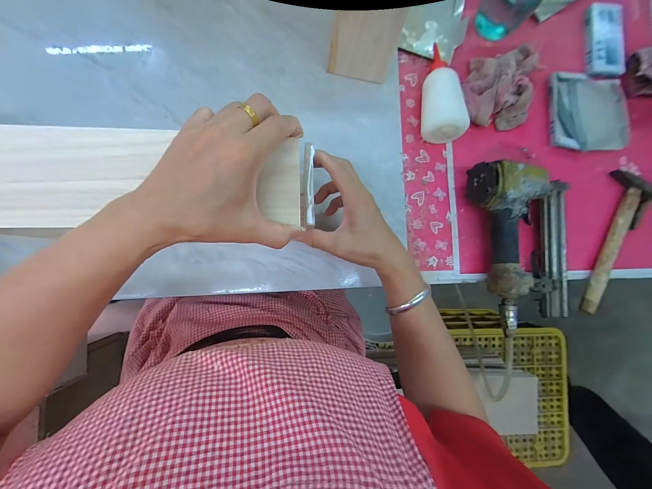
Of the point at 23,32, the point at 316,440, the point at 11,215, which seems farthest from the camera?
the point at 23,32

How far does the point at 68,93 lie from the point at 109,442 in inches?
17.62

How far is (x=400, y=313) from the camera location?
0.329 metres

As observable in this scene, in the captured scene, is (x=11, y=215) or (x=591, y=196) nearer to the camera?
(x=11, y=215)

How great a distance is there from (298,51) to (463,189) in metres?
0.328

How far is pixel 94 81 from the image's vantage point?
382mm

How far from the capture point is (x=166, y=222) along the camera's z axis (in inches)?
7.74

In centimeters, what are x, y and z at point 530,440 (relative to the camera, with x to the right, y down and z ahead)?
(61.6, 59.0, 83.3)

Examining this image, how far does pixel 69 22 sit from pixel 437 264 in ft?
2.052

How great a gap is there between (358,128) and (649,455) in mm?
1205

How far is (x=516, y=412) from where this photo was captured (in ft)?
2.187

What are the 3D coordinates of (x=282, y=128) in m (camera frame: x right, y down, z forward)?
(-0.036, -0.096, 0.230)

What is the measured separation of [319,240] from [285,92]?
9.88 inches

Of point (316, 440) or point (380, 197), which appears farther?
point (380, 197)

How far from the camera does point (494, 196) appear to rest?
389mm

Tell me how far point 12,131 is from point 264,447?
1.084ft

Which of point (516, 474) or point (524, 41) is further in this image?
point (524, 41)

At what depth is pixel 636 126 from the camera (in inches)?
20.55

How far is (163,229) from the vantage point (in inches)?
7.77

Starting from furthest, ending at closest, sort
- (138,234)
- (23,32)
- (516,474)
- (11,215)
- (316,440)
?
(23,32) → (11,215) → (516,474) → (138,234) → (316,440)

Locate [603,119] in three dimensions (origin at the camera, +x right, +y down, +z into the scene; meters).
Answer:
(0.456, -0.205, 0.454)

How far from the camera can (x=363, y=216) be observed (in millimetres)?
305

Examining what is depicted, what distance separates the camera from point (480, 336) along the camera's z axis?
83.4cm
